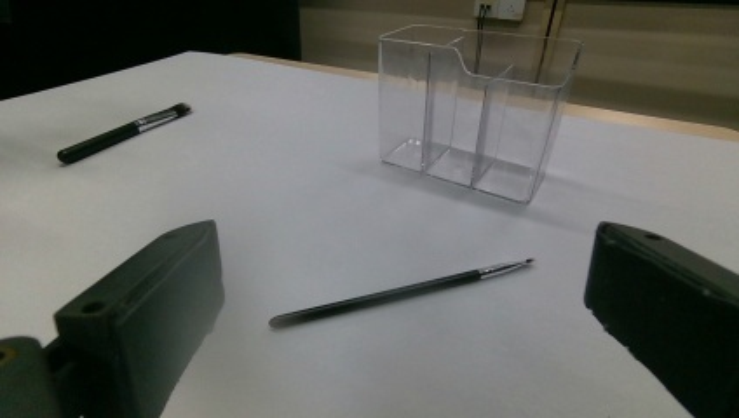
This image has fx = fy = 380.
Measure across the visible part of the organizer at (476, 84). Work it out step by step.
Actual size ≈ 11.3 cm
Edge pixels: (441, 178), (484, 32)
Size in pixels = sqrt((484 - 441)^2 + (178 - 32)^2) = 152 px
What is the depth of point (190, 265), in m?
0.07
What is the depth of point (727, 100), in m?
1.20
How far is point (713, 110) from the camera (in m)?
1.23
